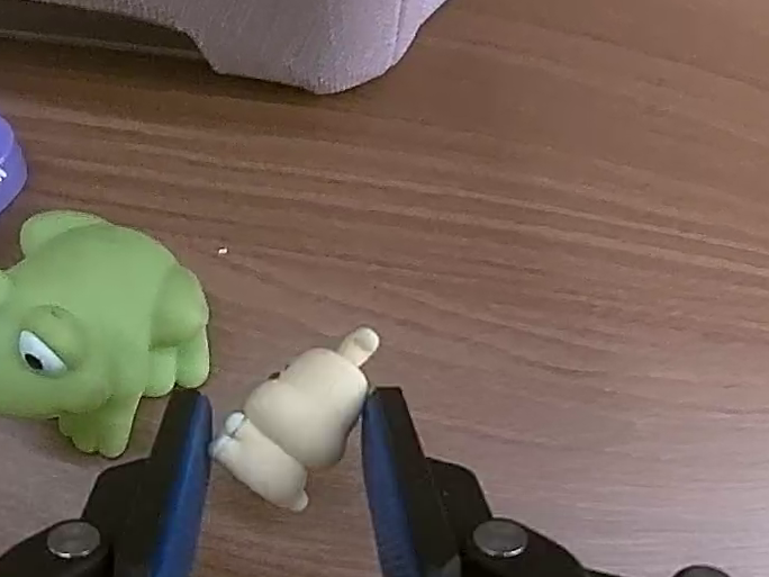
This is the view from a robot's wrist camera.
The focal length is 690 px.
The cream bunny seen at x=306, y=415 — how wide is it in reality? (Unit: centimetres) roughly 1.8 cm
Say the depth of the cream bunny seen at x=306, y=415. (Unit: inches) roughly 4.8 in
